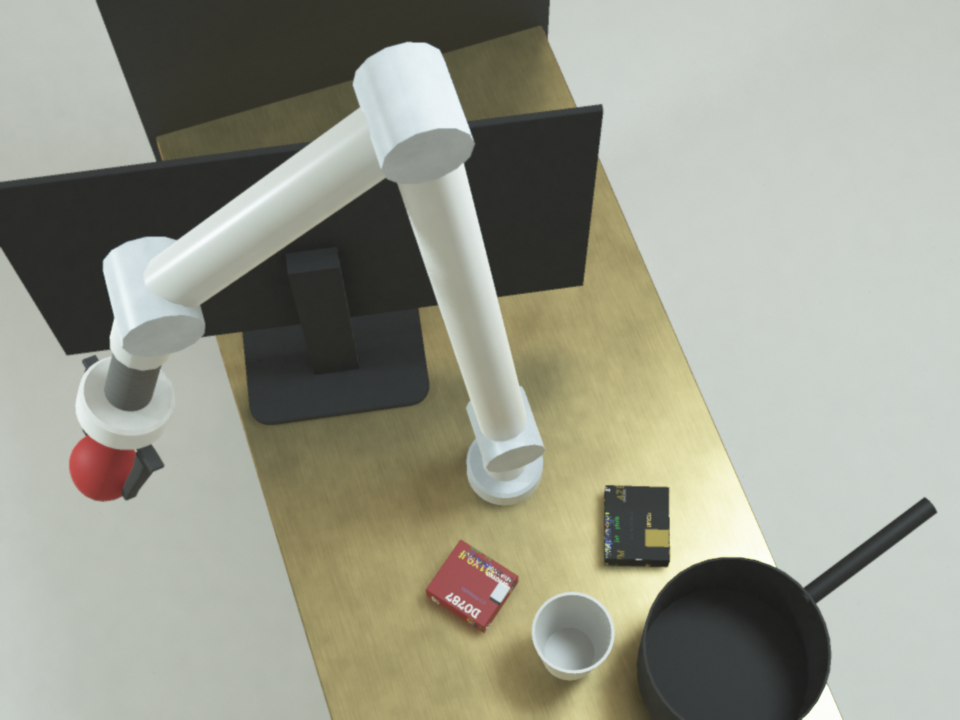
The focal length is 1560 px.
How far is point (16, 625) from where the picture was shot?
2.63m

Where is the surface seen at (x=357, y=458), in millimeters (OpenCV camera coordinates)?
(-147, 118, 1874)

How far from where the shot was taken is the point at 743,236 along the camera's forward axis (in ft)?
9.59

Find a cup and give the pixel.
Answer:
(572, 634)

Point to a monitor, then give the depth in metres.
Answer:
(319, 269), 1.663 metres

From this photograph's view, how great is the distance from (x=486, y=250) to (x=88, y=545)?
4.103 ft

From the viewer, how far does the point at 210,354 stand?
283.2cm

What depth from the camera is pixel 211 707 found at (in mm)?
2574

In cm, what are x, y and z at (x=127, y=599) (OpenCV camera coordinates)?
(-59.7, 40.6, 264.9)

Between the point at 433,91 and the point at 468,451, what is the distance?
0.81 metres

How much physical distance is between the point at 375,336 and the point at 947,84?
1.62m

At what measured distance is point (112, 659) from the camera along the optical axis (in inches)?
102.65

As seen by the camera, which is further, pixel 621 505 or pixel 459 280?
pixel 621 505

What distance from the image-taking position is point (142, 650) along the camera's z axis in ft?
8.57

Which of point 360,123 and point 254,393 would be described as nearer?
point 360,123

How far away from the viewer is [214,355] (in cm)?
283.1

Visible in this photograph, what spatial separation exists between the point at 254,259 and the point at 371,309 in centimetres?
62.3

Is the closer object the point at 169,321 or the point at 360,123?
the point at 360,123

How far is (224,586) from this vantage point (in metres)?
2.66
